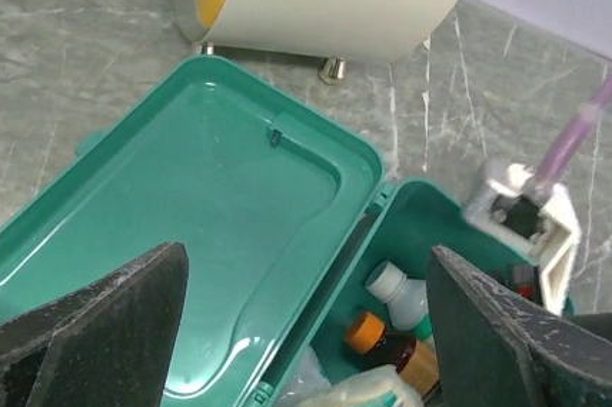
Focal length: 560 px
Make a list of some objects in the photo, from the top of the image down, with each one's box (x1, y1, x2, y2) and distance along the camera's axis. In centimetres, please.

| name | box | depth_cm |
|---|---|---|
| white plastic bottle | [366, 261, 436, 350] | 42.8 |
| brown glass bottle | [345, 313, 439, 398] | 40.2 |

